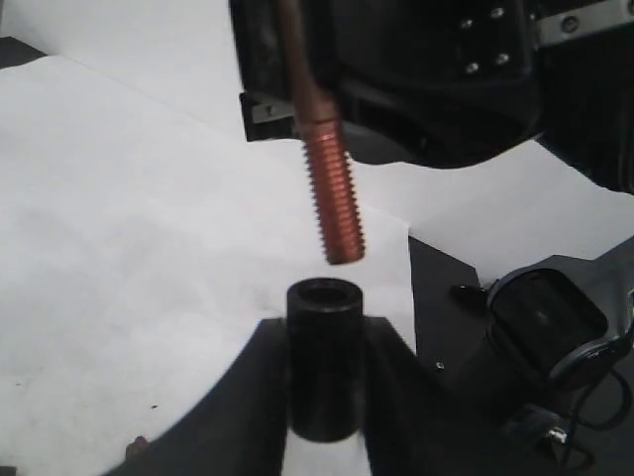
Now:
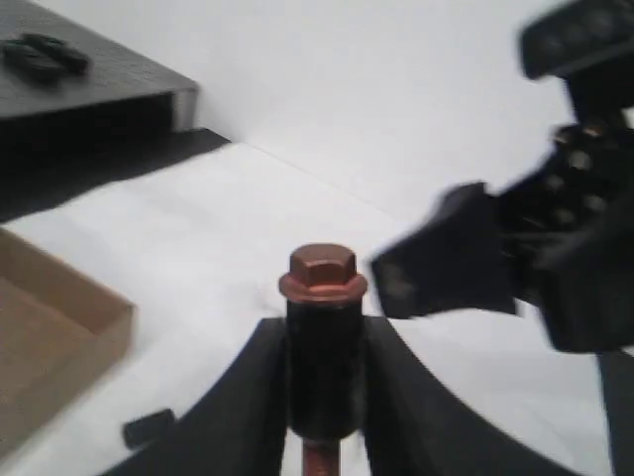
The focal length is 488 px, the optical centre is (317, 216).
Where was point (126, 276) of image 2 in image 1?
out of view
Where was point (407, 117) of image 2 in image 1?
[205, 15]
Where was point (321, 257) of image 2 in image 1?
moved
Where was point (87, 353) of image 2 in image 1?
out of view
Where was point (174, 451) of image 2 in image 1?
on the gripper
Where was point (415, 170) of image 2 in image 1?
[220, 75]
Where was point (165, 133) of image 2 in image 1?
out of view
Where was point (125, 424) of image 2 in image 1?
out of view
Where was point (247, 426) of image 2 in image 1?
on the gripper
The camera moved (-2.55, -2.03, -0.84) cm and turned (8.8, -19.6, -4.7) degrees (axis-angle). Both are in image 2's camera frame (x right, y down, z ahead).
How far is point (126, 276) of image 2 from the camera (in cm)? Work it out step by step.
Same point in image 1: out of view, so can't triangulate
Depth ≈ 47.1 cm
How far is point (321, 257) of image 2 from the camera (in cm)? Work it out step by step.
Same point in image 1: it moved, so can't triangulate
Depth ≈ 10.5 cm
